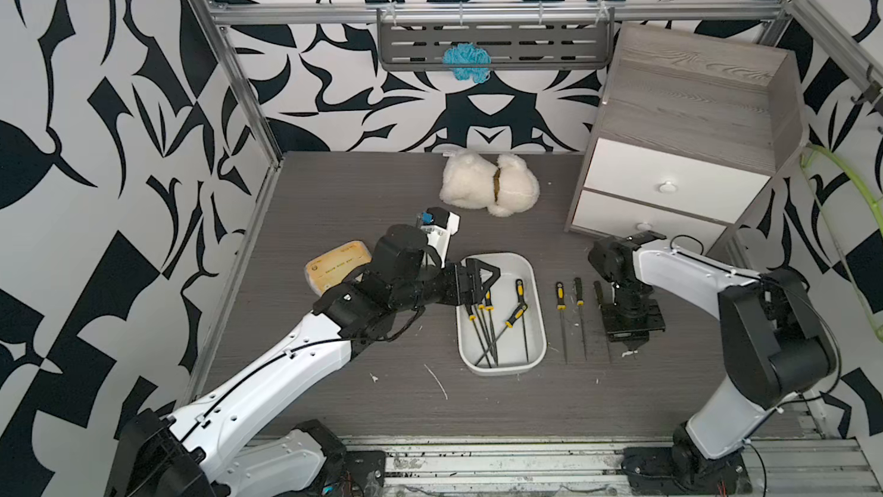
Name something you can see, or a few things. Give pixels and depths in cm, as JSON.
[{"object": "teal crumpled cloth", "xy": [465, 61], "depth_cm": 92.5}, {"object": "white plush toy", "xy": [506, 187], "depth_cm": 105.0}]
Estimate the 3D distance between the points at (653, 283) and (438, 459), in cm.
47.0
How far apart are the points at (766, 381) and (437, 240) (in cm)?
44.2
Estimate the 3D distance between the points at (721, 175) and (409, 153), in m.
0.763
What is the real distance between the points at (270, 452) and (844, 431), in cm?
96.7
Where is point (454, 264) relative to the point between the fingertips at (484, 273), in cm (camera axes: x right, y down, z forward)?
-4.6, -3.0, -9.9
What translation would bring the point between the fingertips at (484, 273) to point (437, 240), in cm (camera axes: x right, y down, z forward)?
-7.4, -6.1, -6.3
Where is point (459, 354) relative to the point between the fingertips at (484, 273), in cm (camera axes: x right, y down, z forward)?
-4.4, 15.7, 6.6
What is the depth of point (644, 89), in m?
0.909
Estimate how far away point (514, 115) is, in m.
1.170
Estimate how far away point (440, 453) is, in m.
0.782
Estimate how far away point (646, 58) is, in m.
0.954
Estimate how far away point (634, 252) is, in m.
0.674
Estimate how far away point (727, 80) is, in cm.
92.2
